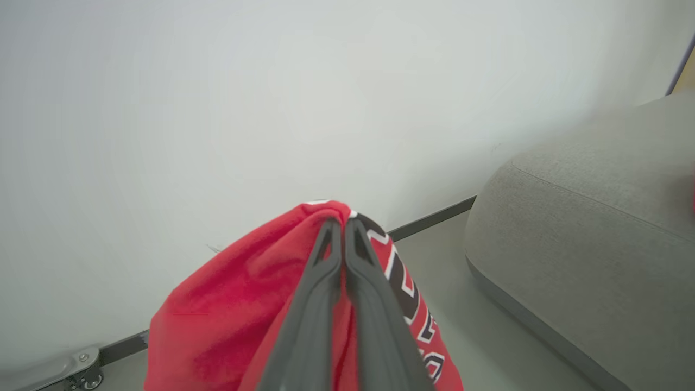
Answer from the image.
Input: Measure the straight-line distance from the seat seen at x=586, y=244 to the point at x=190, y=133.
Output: Roughly 0.64 m in a straight line.
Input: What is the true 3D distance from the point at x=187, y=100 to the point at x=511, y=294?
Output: Looks like 0.67 m.
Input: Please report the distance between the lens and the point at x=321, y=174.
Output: 0.59 m.
